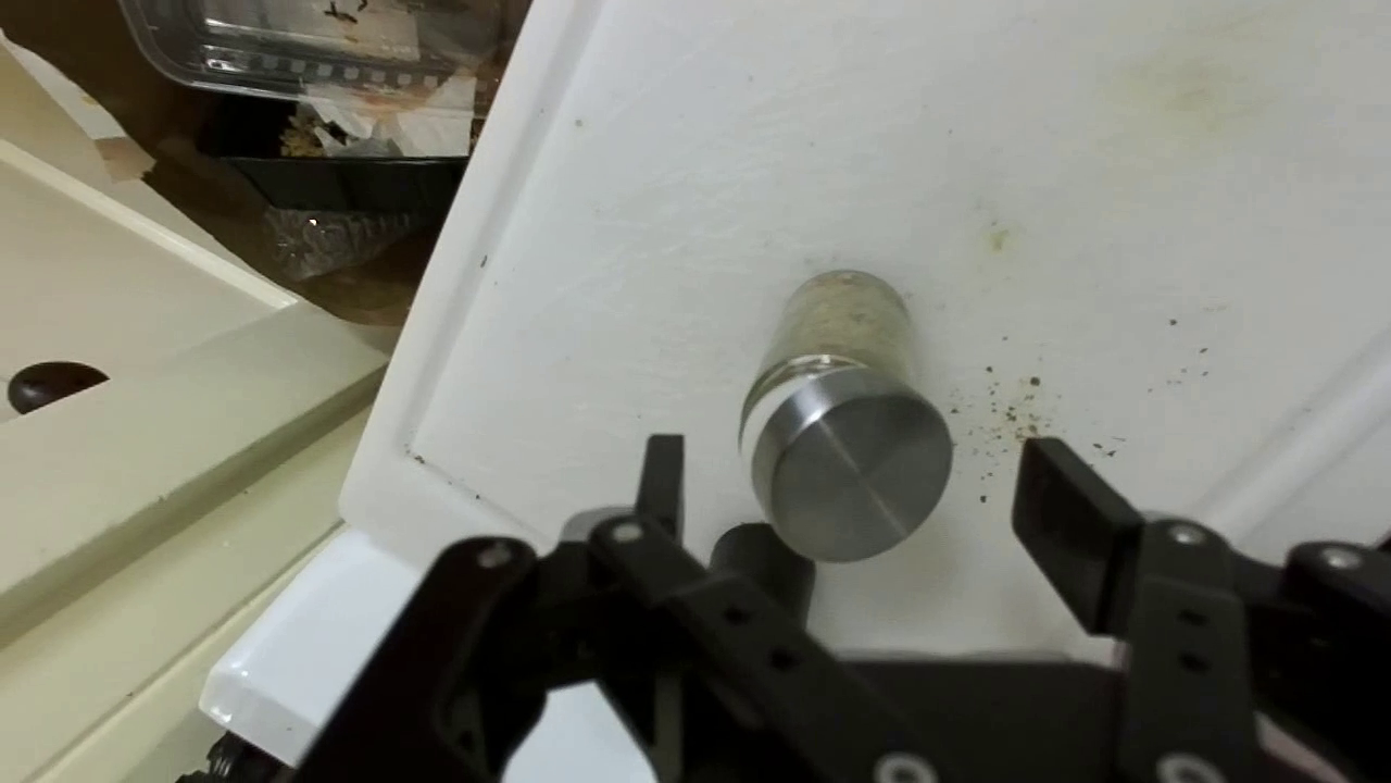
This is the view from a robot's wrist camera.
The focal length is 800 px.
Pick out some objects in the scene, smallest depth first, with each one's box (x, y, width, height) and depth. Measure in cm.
glass spice jar: [740, 270, 211, 292]; 17.1 cm
white cutting board: [342, 0, 1049, 651]; 23.2 cm
black plastic tray: [198, 96, 269, 119]; 46.7 cm

